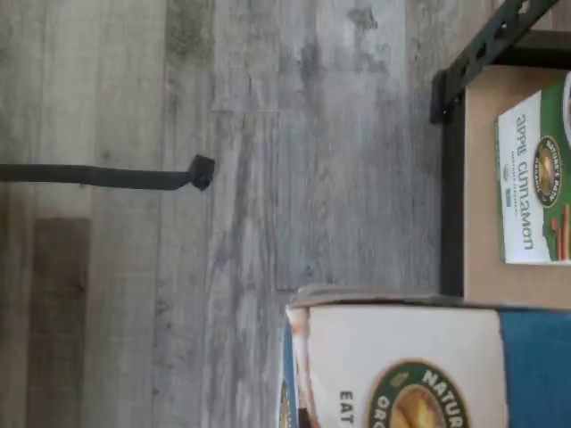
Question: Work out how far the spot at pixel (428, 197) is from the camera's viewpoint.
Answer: roughly 54.2 centimetres

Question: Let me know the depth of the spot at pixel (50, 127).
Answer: roughly 54.2 centimetres

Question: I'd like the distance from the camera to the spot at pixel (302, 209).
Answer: roughly 53.6 centimetres

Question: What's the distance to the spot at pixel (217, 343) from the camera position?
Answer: roughly 52.1 centimetres

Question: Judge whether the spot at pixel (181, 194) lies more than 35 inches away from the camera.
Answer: no

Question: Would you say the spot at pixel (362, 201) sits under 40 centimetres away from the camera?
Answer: no

